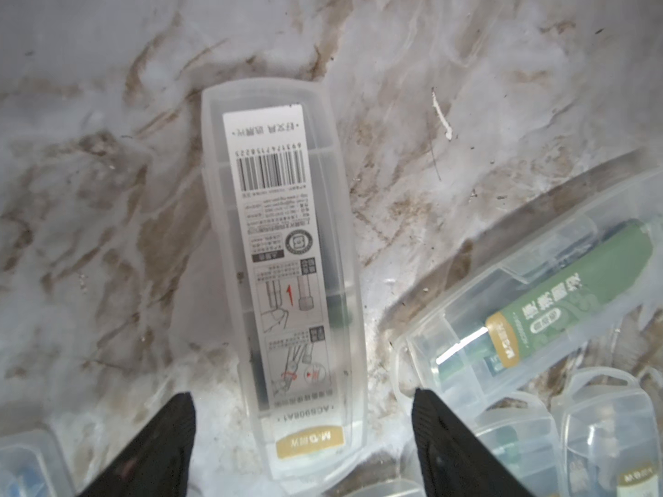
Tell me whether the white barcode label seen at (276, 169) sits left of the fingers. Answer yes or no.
yes
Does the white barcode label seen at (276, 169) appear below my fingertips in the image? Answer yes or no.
No.
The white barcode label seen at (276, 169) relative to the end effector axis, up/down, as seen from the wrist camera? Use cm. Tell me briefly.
Should be 5.8 centimeters up.
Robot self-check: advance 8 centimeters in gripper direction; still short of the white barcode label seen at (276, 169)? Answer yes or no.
no
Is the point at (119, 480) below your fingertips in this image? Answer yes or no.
Yes.
